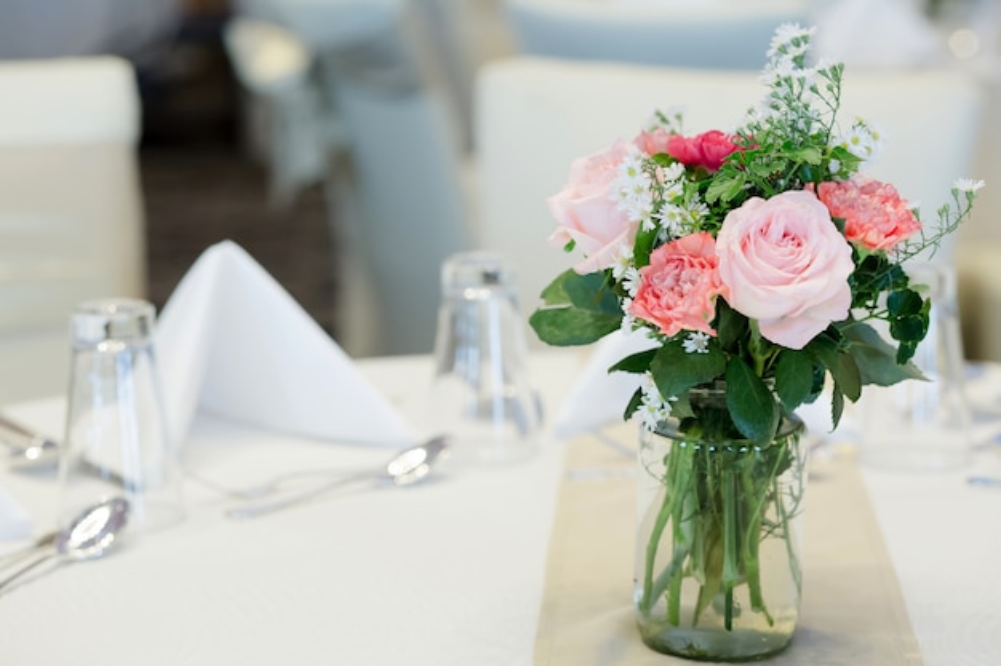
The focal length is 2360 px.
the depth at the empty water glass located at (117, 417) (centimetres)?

153.9

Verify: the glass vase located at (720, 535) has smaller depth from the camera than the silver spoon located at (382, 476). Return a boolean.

True

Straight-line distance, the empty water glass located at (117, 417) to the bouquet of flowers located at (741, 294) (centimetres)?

49.8

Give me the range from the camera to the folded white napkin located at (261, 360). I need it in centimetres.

177.2

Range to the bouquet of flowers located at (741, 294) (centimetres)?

122.0

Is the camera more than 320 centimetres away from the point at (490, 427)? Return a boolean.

False

